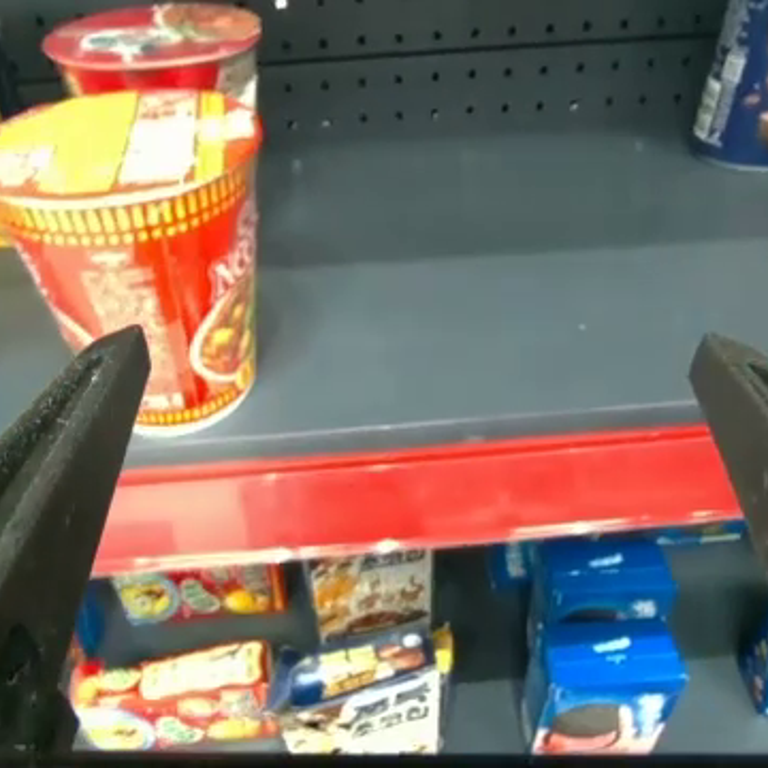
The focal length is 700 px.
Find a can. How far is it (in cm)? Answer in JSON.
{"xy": [112, 178], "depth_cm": 20.8}
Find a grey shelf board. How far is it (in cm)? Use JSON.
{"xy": [504, 269], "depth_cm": 34.4}
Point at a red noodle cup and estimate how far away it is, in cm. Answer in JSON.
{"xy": [178, 43], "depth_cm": 31.6}
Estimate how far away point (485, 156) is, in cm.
43.8
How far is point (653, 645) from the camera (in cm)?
49.1
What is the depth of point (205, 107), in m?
0.249
